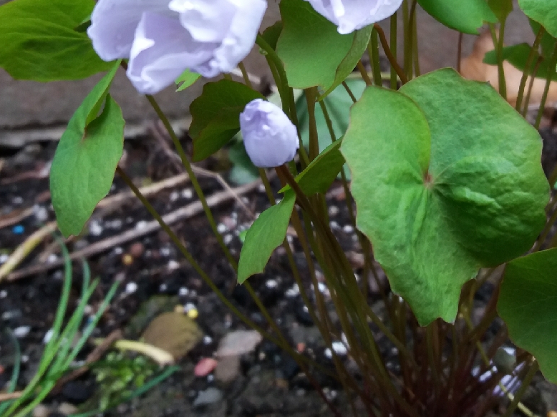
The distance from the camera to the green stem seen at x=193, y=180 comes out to 391 mm.
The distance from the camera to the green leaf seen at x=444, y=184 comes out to 316 mm.
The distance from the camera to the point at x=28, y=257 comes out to 598 mm.
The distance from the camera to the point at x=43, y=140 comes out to 723 mm.
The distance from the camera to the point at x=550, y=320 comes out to 340 mm.
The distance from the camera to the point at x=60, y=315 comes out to 541 mm.
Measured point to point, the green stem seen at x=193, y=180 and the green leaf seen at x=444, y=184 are 117 mm apart.
